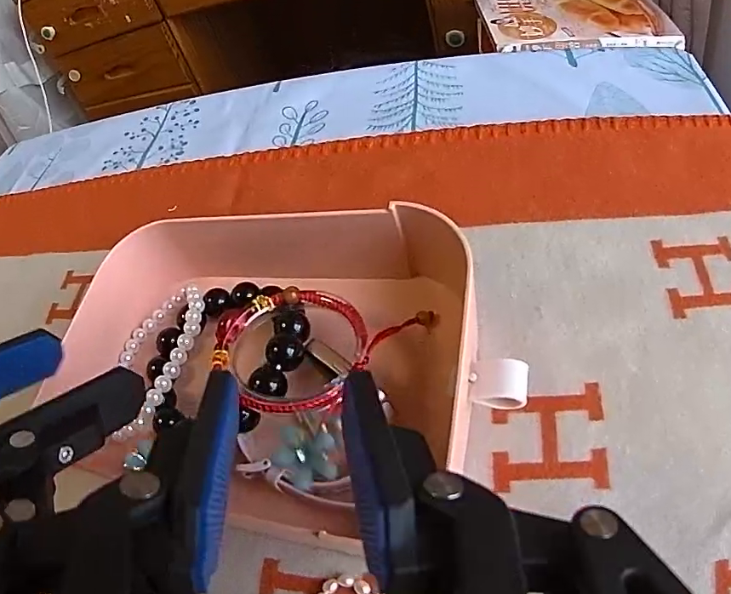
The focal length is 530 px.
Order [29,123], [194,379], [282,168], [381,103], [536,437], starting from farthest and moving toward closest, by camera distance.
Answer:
1. [29,123]
2. [381,103]
3. [282,168]
4. [194,379]
5. [536,437]

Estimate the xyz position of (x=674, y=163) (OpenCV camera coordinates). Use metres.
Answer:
(0.176, -0.068, 0.248)

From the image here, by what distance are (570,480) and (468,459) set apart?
0.041 meters

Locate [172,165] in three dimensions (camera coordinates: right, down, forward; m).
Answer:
(-0.136, -0.093, 0.343)

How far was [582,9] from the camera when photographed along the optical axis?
1.755 feet

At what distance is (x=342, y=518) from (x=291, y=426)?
0.135 feet

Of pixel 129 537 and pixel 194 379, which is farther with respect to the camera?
pixel 194 379

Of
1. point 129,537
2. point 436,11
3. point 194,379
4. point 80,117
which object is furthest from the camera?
point 80,117

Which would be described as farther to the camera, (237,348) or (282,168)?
(282,168)

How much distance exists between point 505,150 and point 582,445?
0.170 metres

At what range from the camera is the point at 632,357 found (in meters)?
0.199

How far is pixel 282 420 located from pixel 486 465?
0.081 metres

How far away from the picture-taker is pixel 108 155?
38.6 cm

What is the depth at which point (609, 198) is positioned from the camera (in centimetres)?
24.7

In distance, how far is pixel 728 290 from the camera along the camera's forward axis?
0.201 meters

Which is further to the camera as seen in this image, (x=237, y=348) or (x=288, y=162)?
(x=288, y=162)

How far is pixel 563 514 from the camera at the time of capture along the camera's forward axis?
0.172m

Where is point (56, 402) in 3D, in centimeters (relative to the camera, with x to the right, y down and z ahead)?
(-8.1, 3.0, 11.9)

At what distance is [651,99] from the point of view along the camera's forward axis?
28.3cm

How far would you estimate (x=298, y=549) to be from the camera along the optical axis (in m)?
0.185

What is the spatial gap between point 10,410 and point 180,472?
24.6 cm

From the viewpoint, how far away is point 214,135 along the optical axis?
362 mm

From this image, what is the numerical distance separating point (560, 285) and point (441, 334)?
6.0 cm
